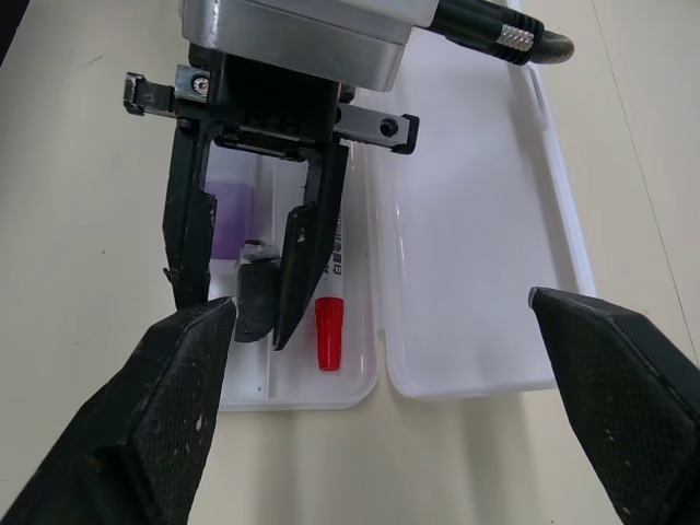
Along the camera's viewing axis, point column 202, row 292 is 15 centimetres out.
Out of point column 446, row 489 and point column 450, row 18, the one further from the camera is point column 446, row 489.
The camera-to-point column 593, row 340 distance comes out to 8 centimetres.
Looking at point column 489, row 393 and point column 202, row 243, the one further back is point column 489, row 393.
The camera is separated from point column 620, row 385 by 7 centimetres.
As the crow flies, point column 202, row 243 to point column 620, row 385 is 12 centimetres.
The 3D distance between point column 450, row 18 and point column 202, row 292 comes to 11 centimetres.
